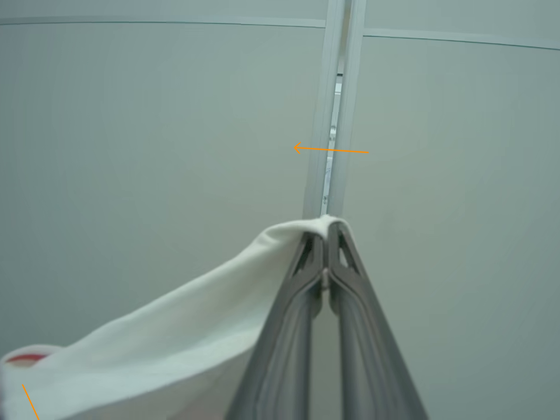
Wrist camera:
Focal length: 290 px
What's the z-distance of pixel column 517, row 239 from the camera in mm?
about 508 millimetres
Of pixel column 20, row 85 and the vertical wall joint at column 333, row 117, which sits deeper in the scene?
pixel column 20, row 85
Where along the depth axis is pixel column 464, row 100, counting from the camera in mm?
about 535 millimetres
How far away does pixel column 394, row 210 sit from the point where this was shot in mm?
about 559 millimetres
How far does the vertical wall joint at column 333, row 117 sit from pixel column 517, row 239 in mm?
about 442 millimetres
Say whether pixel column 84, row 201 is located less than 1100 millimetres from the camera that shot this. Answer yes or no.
yes
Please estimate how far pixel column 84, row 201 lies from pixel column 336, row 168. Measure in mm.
about 561 millimetres
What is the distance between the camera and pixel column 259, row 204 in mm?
about 607 millimetres
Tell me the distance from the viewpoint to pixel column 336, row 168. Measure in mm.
about 583 millimetres
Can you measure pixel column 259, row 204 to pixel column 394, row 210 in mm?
about 275 millimetres
